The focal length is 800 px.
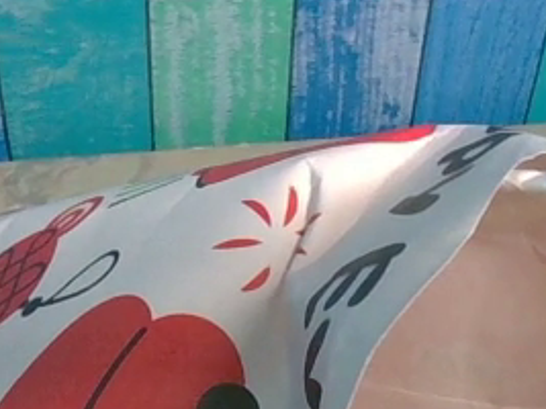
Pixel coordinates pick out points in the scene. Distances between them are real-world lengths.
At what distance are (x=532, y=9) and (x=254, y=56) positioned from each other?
0.659 ft

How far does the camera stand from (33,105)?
52.4cm

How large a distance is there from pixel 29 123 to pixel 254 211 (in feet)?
1.328

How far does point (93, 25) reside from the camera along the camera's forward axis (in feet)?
1.646

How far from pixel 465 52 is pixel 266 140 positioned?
0.156 metres

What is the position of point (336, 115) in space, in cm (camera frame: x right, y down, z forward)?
(4.6, -6.4, 57.4)

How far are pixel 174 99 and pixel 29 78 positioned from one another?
0.306 feet

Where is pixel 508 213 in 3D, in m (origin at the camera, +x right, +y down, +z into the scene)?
(0.046, 0.002, 0.154)

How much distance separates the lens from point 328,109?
571mm

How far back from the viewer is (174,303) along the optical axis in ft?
0.506

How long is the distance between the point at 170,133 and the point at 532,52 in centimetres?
27.0

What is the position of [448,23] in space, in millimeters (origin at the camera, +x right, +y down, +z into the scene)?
(123, -126, 551)

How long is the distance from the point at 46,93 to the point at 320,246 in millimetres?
409

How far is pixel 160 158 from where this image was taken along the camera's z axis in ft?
1.758

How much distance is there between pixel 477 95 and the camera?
1.935 ft

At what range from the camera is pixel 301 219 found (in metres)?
0.157

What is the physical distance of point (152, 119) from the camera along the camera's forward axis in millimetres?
548

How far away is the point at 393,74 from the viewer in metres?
0.565
